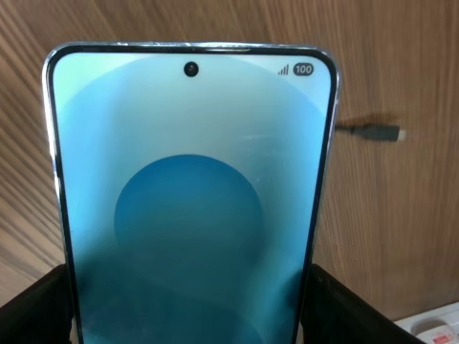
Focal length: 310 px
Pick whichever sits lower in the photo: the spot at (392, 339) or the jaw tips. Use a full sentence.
In the photo, the spot at (392, 339) appears lower than the jaw tips.
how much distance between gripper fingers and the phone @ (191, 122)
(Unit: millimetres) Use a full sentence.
Right now, the phone is 50mm from the gripper tips.
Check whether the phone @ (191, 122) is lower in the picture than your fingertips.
No.
